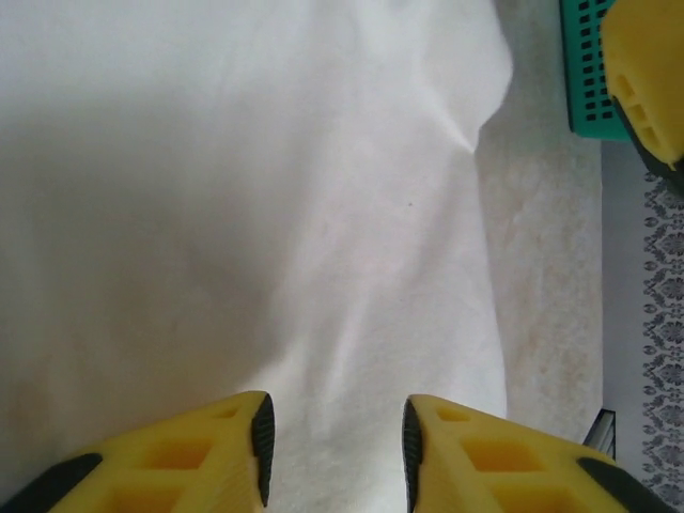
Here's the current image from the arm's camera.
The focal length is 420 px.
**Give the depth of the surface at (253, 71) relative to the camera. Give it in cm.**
13.7cm or so.

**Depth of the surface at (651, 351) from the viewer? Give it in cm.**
Maybe 57.5cm.

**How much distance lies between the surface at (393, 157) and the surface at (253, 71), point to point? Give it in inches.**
The distance is about 3.2in.

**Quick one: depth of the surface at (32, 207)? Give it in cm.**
The depth is 9.4cm.

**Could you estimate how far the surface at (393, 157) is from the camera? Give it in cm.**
Depth: 19.5cm.

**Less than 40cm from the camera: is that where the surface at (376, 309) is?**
Yep.

